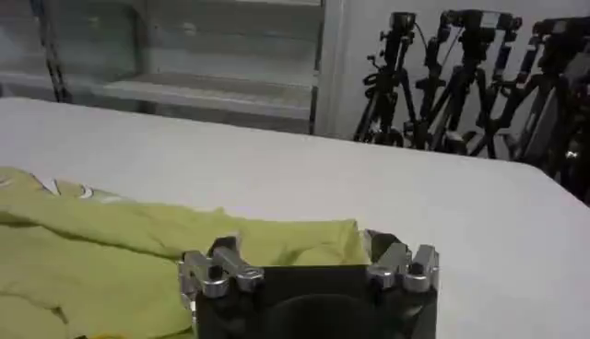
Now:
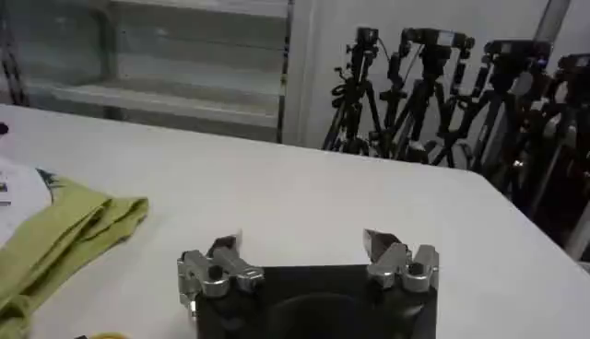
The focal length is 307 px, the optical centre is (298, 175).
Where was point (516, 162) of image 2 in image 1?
[569, 153]
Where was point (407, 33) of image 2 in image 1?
[447, 16]
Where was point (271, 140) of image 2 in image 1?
[301, 132]
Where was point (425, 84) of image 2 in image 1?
[465, 70]
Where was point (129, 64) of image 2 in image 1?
[161, 59]
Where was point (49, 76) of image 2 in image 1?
[88, 74]
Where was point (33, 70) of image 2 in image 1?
[73, 68]
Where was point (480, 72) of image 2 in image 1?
[527, 55]
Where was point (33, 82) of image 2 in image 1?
[74, 79]
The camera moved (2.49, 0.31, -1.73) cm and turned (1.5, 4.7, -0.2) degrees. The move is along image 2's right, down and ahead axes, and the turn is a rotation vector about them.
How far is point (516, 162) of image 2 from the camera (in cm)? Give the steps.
Match in image 1: (569, 153)
Lens distortion: small
With the camera's turn undone = (569, 153) rotated by (-1.5, -4.7, 0.2) degrees = (527, 163)
Disparity in x = 527 - 516 = 11 px
Pixels from centre = 527 - 298 = 229 px
Depth = (focal length * move right - pixels from centre * move ahead) / disparity = (307 * 2.49 - 229 * (-1.73)) / 11 = (764.43 - (-396.17)) / 11 = 1160.6 / 11 = 105.5 cm
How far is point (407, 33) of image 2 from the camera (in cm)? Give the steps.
Match in image 1: (447, 16)
Lens distortion: small
With the camera's turn undone = (447, 16) rotated by (-1.5, -4.7, 0.2) degrees = (416, 32)
Disparity in x = 416 - 407 = 9 px, too small to triangulate
Depth ≈ 105.3 cm
